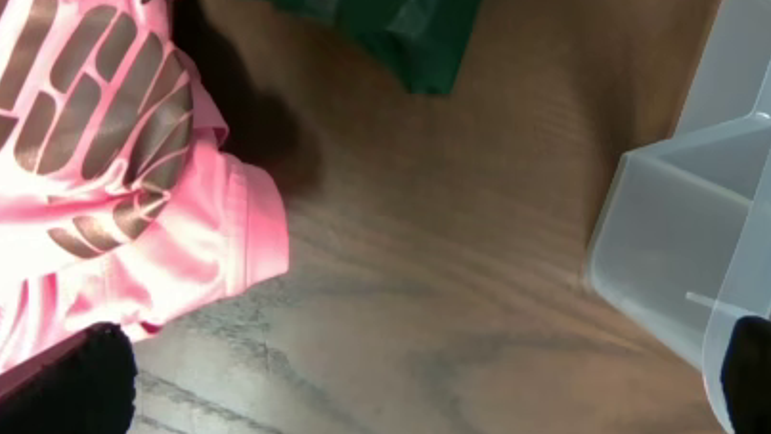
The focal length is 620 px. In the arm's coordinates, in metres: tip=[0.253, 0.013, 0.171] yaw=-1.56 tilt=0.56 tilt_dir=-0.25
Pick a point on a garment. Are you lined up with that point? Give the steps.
Garment: at (56, 211)
Spot straight below the gripper: (348, 242)
Offset right in the image ≈ -0.103 m
Offset up in the image ≈ 0.014 m
Image right, in the arm's axes = (cos(yaw), sin(yaw)) = (cos(-1.56), sin(-1.56)) = (0.011, -1.000)
Image up, in the arm's axes = (-sin(yaw), cos(yaw)) = (1.000, 0.011)
Move = offset right × image right + offset up × image up = -0.103 × (0.011, -1.000) + 0.014 × (1.000, 0.011) = (0.013, 0.103) m
New position = tip + move = (0.253, 0.013) + (0.013, 0.103) = (0.266, 0.116) m
Length of the move = √(0.013² + 0.103²) = 0.104 m
Lined up (within 0.02 m)? 0.104 ≥ 0.02, so no
